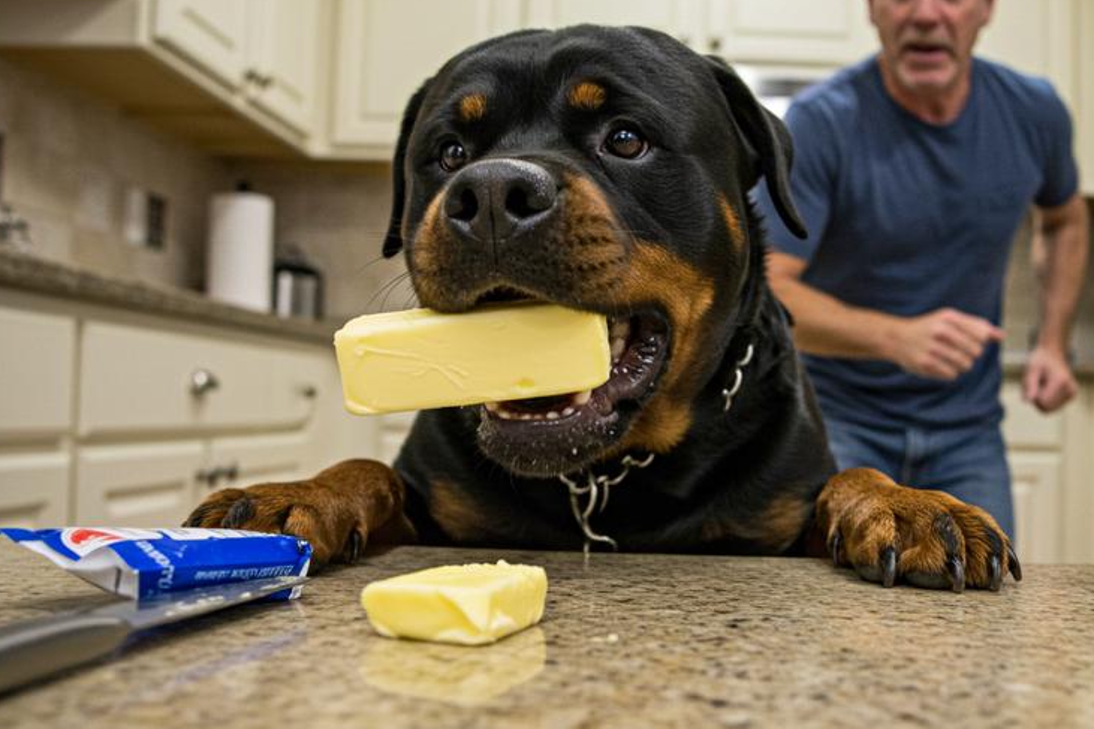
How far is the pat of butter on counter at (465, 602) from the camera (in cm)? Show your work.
Endpoints: (363, 611), (548, 594)
Actual span ~ 9.8 cm
Apparent span = sqrt((548 - 363)**2 + (611 - 594)**2) = 186 px
Focal length ~ 1130 px
Depth = focal length * actual span / apparent span = 1130 * 9.8 / 186 = 59.5 cm
